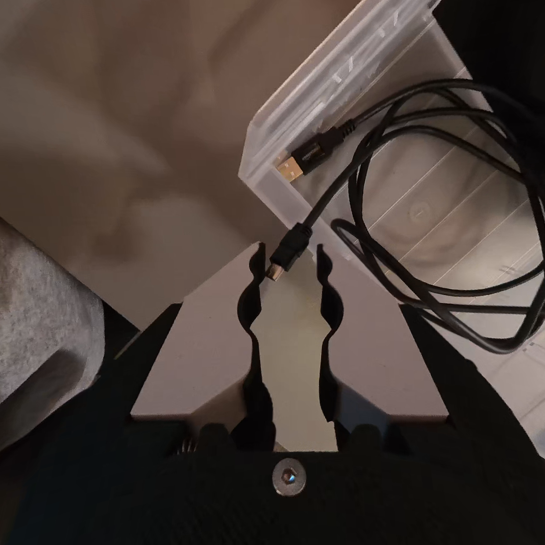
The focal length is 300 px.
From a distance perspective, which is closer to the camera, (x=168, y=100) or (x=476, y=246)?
(x=168, y=100)

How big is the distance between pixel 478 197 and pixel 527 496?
209mm

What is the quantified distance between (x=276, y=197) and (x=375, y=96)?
102mm

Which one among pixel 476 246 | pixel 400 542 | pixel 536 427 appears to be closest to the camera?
pixel 400 542

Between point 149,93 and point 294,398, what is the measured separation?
233mm

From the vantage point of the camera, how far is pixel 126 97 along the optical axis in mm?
180

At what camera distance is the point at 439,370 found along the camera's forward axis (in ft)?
0.231

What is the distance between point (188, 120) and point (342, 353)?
17.1 cm

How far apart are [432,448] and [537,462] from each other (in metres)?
0.019

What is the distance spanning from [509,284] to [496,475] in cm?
19.5

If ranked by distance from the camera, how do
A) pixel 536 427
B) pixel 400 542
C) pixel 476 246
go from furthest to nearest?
1. pixel 476 246
2. pixel 536 427
3. pixel 400 542

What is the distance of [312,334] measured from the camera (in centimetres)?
22.5

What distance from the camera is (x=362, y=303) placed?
0.094 m

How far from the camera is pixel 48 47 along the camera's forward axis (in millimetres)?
172

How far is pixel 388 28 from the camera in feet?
0.381

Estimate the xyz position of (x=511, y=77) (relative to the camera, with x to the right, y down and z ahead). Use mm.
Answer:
(135, -110, 157)

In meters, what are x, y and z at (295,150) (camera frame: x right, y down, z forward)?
(0.015, -0.075, 0.181)

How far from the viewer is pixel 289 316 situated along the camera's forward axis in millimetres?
220

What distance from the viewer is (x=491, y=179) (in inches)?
7.88

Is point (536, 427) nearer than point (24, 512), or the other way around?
point (24, 512)

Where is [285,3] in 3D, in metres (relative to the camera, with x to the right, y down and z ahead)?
(0.008, -0.156, 0.171)

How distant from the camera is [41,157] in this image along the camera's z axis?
0.185 metres
